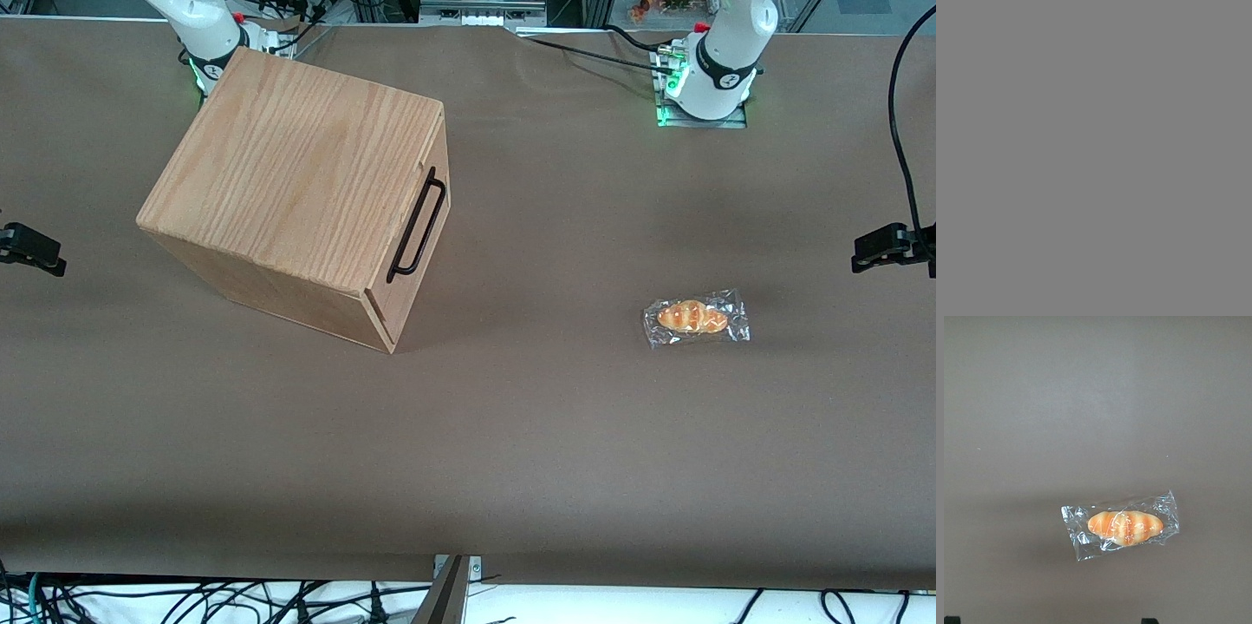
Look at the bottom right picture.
Operator: Would you mind estimating how wide the wrapped roll near column 1123, row 526 is? Measure in cm. Just the number.
Robot: 6.3
Operator: depth of the wrapped roll near column 1123, row 526
Measure in cm. Just the number.
Robot: 53.1
Operator: Measure longest side of the wrapped roll near column 1123, row 526. Measure in cm. Just the number.
Robot: 13.3
